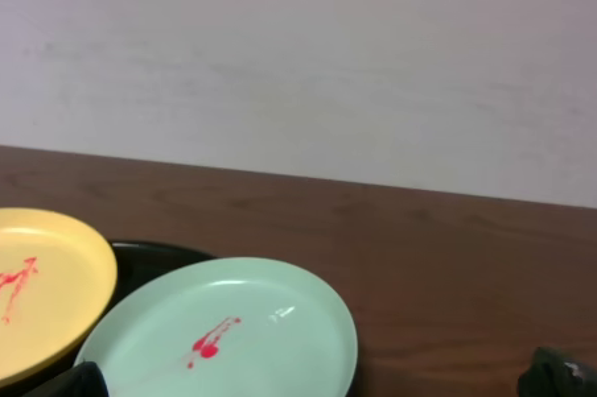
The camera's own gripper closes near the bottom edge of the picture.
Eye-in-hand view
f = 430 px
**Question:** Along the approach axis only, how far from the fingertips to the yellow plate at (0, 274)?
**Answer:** The yellow plate at (0, 274): 22.6 centimeters.

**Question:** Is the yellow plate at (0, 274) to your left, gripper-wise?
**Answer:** Yes

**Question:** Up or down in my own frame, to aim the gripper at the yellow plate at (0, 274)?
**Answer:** Move down.

